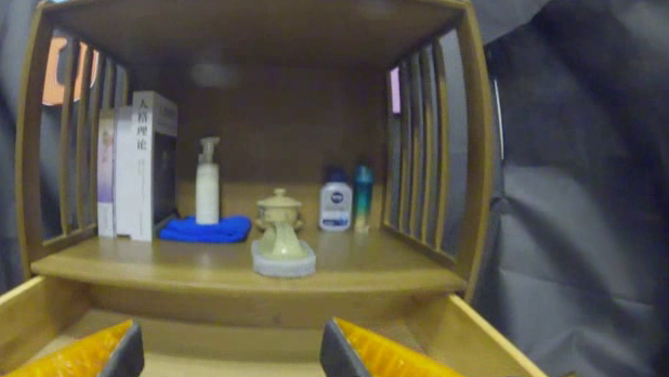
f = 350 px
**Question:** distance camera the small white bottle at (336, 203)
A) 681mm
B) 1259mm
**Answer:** A)

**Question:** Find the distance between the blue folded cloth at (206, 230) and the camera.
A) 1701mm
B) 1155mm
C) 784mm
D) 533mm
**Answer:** D)

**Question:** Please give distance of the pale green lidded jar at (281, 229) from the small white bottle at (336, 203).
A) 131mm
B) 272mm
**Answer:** B)

